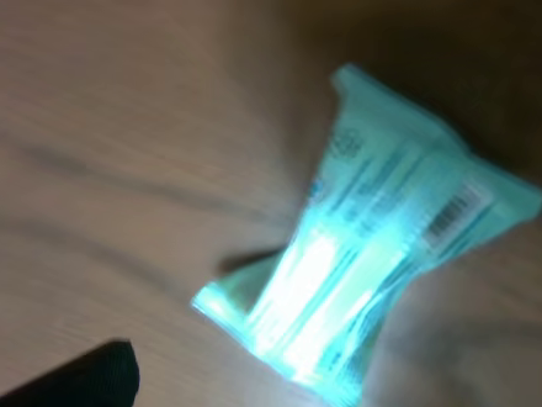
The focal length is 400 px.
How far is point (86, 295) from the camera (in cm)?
20.9
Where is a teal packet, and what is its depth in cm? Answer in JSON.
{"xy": [412, 201], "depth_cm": 13.6}
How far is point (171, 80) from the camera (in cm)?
17.1
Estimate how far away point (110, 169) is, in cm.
18.7
